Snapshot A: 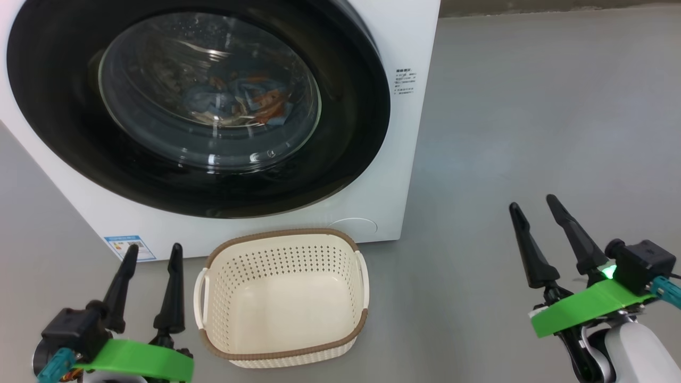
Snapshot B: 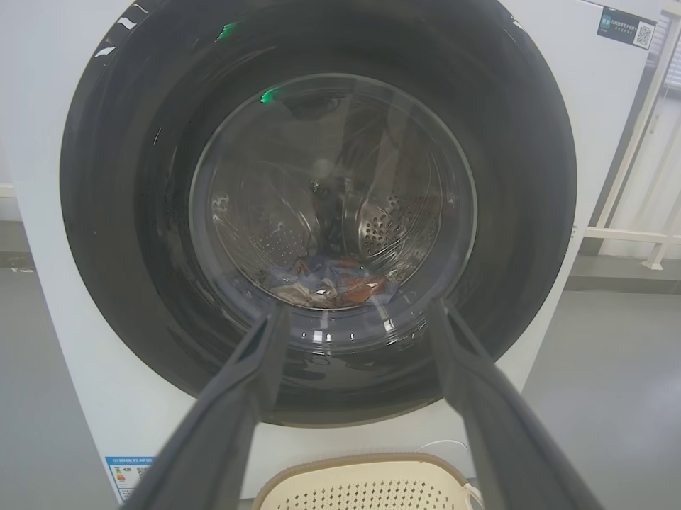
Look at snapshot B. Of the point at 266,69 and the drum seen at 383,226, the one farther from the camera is the drum seen at 383,226.
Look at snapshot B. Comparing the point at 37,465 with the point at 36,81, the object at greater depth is the point at 37,465.
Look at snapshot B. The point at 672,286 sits 126 centimeters from the camera.
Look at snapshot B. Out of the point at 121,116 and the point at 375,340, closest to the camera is the point at 121,116.
